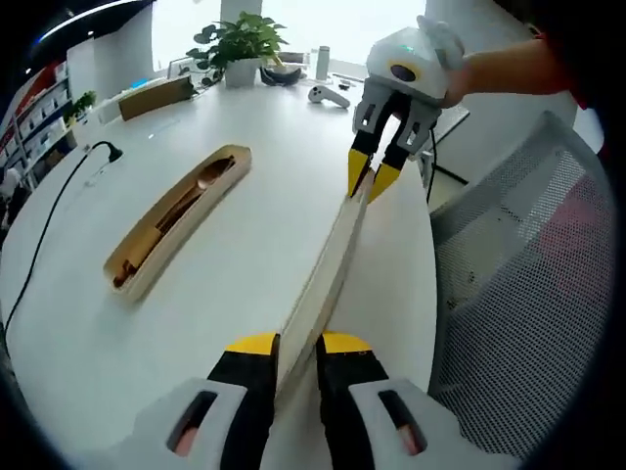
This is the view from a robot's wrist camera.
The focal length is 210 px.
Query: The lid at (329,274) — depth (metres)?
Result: 0.154 metres.
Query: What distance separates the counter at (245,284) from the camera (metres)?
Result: 0.167 metres.
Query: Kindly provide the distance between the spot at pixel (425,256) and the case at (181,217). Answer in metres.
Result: 0.260 metres.
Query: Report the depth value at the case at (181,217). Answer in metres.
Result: 0.173 metres.
